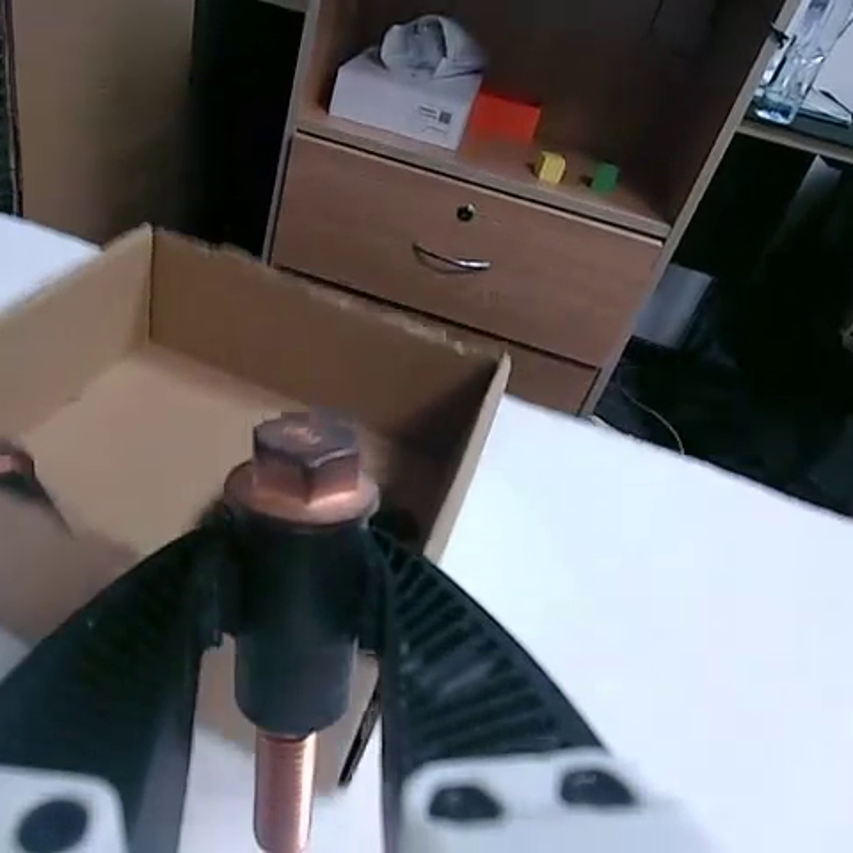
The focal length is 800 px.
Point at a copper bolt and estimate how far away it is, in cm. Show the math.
Position in the image: (283, 763)
Edge pixels: (254, 792), (311, 794)
Apparent size = √((311 - 254)² + (794 - 792)²) = 57 px
Real size ≈ 1.0 cm
Depth = focal length · real size / apparent size = 800 · 1.0 / 57 = 14.0 cm
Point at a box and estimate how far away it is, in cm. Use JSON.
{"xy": [134, 374], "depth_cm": 33.3}
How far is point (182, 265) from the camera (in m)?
0.341
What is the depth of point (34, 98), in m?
1.054
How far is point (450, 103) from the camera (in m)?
1.070
